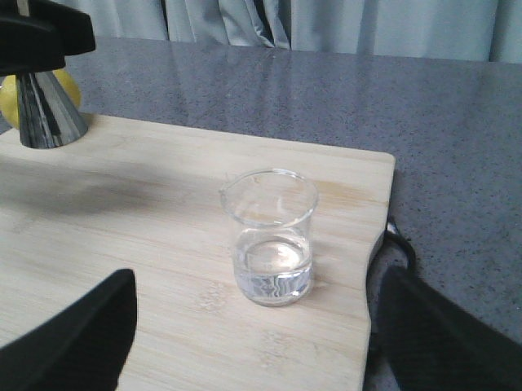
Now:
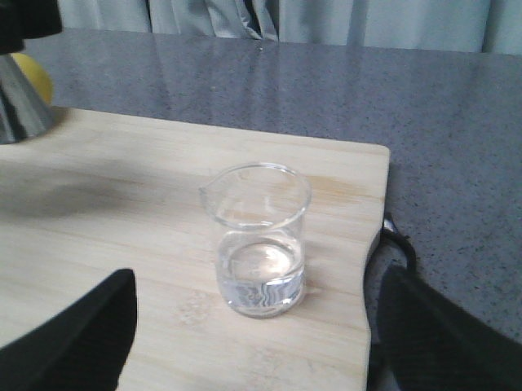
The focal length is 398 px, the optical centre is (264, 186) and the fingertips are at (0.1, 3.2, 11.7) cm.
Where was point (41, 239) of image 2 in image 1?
[75, 234]
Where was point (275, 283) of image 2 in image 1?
[285, 276]
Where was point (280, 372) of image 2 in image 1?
[289, 353]
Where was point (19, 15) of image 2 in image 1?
[61, 37]
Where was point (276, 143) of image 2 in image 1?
[288, 150]
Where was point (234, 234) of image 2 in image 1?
[249, 231]
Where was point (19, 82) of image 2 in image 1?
[59, 94]
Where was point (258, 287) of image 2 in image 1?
[271, 279]
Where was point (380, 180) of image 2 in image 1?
[384, 186]
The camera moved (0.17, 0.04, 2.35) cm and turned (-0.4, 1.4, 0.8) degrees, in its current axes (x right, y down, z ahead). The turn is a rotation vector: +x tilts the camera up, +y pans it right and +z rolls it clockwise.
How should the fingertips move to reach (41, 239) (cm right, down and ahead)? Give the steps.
Same point in image 1: (75, 234)
Lens distortion: small
Corrected for the turn = (75, 234) rotated by (0.4, -1.4, -0.8) degrees = (64, 234)
Parallax in x = 64 − 41 = 23 px
Pixels from centre = 64 − 264 = -200 px
Depth = (focal length × move right − pixels from centre × move ahead) ÷ parallax = (398 × 0.17 − (-200) × 2.35) ÷ 23 = (67.66 − (-470)) ÷ 23 = 537.66 ÷ 23 = 23.4 cm
Right of the camera ≈ -12.9 cm
Down from the camera ≈ 3.1 cm
Offset = (right, down, depth) − fingertips = (-12.9, 3.1, 23.4) − (0.1, 3.2, 11.7) = (-13.0, -0.1, 11.7) cm
Between the fingers? no
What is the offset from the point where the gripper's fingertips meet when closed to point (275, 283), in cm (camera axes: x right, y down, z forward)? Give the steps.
Same point in image 1: (285, 276)
Lens distortion: small
Corrected for the turn = (285, 276) rotated by (0.4, -1.4, -0.8) degrees = (276, 273)
Parallax in y = 273 − 283 = -10 px
Pixels from centre = 273 − 186 = 87 px
Depth = (focal length × move down − pixels from centre × move ahead) ÷ parallax = (398 × 0.04 − 87 × 2.35) ÷ (-10) = (15.92 − 204.45) ÷ (-10) = -188.53 ÷ (-10) = 18.9 cm
Right of the camera = (x − centre x) × depth ÷ focal length = (275 − 264) × 18.9 ÷ 398 = 0.5 cm
Down from the camera = (y − centre y) × depth ÷ focal length = (283 − 186) × 18.9 ÷ 398 = 4.6 cm
Offset = (right, down, depth) − fingertips = (0.5, 4.6, 18.9) − (0.1, 3.2, 11.7) = (0.4, 1.4, 7.2) cm
Between the fingers? no
